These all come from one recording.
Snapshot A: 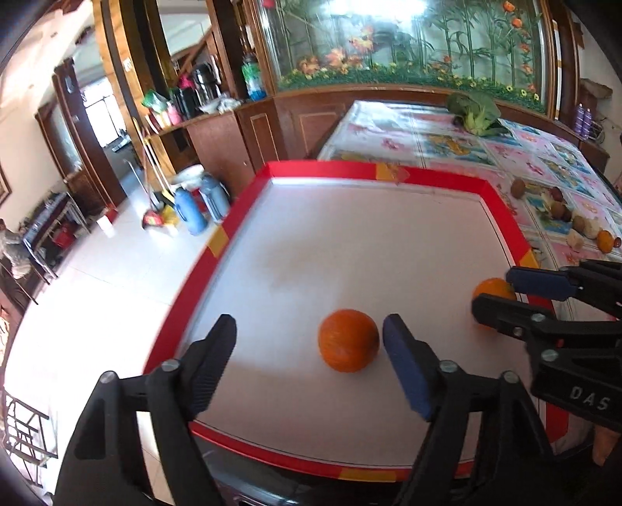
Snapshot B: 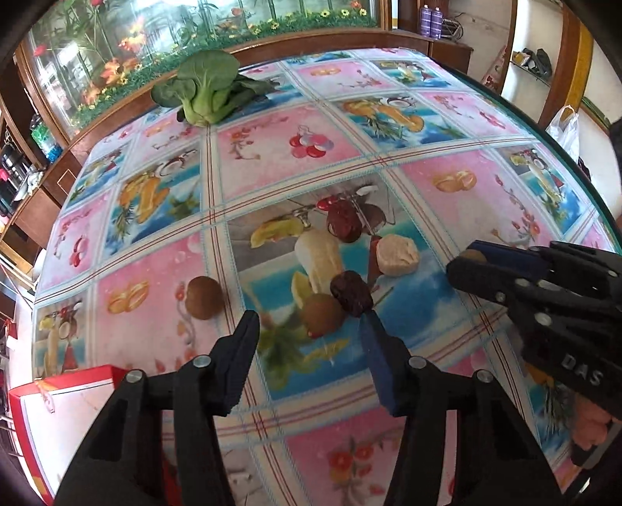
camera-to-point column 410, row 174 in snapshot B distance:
17.4 cm
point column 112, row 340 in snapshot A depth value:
103.3 cm
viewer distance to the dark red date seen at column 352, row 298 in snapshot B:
11.9 cm
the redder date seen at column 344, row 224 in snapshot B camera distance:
14.2 cm
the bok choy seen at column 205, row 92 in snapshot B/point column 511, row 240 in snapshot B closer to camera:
point column 511, row 240 in snapshot B
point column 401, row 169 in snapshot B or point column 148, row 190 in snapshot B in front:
point column 401, row 169 in snapshot B
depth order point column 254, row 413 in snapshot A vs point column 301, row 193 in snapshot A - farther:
point column 301, row 193 in snapshot A
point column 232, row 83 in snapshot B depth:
22.7 cm
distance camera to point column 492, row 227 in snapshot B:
14.3 cm
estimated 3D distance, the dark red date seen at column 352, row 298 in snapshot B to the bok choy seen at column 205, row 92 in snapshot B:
27.9 cm
